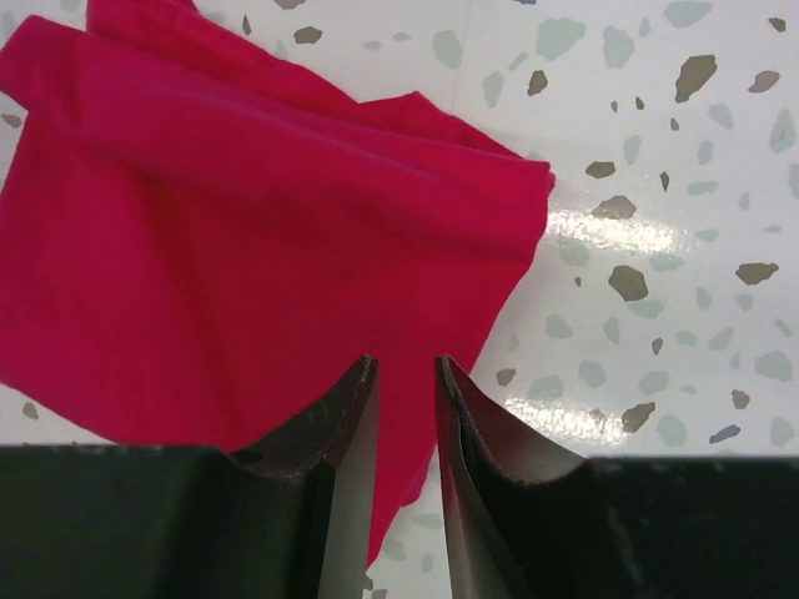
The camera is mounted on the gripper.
(1) right shift needed to reach the cloth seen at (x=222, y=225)? (Y/N)
Solution: N
(2) Ignoring left-right and up-down, how far ahead of the fingers along the gripper's axis is the cloth in m? Roughly is fine. Digits only.
Solution: 0.10
